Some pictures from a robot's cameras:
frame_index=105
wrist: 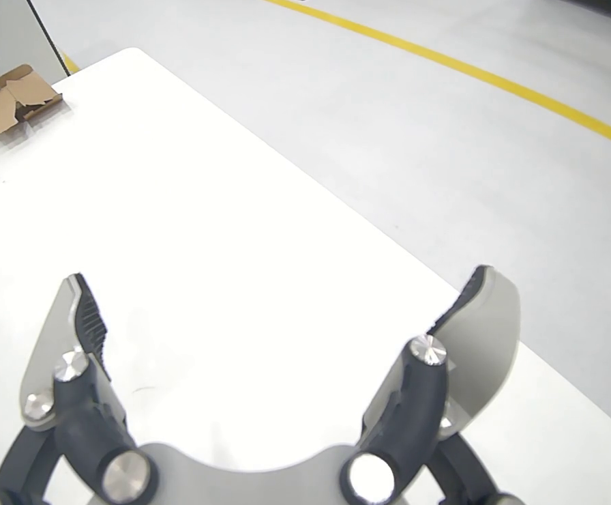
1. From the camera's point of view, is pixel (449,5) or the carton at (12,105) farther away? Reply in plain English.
Probably pixel (449,5).
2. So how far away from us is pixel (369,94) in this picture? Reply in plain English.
I'd say 1.49 m.
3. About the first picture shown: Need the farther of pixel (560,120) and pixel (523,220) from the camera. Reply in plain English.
Pixel (560,120) is farther.
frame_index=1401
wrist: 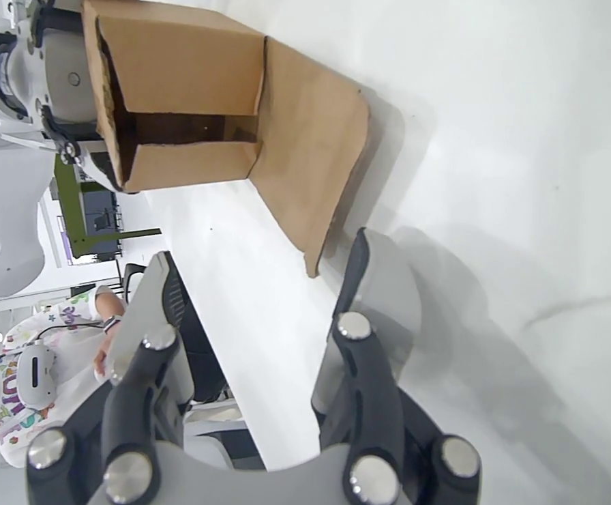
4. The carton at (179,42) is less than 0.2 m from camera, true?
yep
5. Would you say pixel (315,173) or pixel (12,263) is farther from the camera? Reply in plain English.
The more distant is pixel (12,263).
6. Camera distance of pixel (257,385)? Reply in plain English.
It's 0.27 m away.
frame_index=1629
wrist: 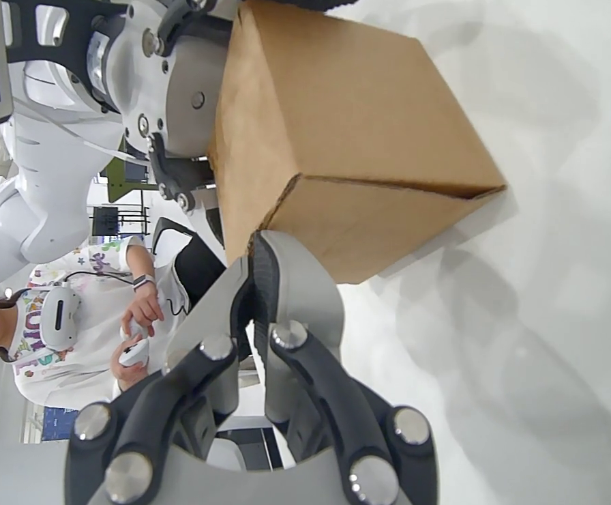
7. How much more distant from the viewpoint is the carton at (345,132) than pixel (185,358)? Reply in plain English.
0.02 m, approximately.
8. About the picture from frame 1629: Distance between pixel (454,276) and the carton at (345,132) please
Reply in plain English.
It comes to 0.08 m.
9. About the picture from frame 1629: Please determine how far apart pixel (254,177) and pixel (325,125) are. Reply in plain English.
The distance is about 0.03 m.
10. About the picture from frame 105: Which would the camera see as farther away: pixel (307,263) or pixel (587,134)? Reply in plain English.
Looks like pixel (587,134).
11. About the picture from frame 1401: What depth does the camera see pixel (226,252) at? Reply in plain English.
Somewhere near 0.27 m.
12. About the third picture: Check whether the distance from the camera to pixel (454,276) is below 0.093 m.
nope
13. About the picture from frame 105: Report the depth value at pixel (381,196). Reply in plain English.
The depth is 1.21 m.
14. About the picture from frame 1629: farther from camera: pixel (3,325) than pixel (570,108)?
yep
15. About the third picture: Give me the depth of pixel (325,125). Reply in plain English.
I'd estimate 0.10 m.
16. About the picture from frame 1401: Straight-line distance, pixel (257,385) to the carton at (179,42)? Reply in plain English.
That's roughly 0.25 m.
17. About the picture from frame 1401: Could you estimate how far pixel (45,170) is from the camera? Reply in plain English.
Looks like 0.35 m.
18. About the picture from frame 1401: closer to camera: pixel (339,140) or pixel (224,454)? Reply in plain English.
That's pixel (339,140).
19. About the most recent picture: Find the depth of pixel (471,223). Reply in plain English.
The camera is 0.13 m from pixel (471,223).
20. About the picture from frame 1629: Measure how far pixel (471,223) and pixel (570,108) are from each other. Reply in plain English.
Straight line: 0.05 m.
